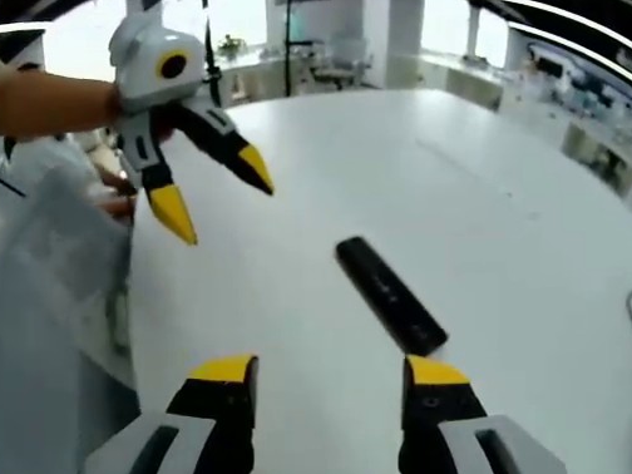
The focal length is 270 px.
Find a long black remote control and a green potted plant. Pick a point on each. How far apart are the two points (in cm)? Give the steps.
Long black remote control: at (398, 309), depth ≈ 23.0 cm
Green potted plant: at (231, 45), depth ≈ 224.5 cm
Gap across the image ≈ 231.6 cm
Depth gap = 224.5 - 23.0 = 201.5 cm
Straight-line distance = sqrt(gap across the image^2 + depth gap^2) = sqrt(231.6^2 + 201.5^2) = 307.0 cm
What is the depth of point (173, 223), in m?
0.168
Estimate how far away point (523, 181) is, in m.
0.446
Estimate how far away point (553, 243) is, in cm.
31.0
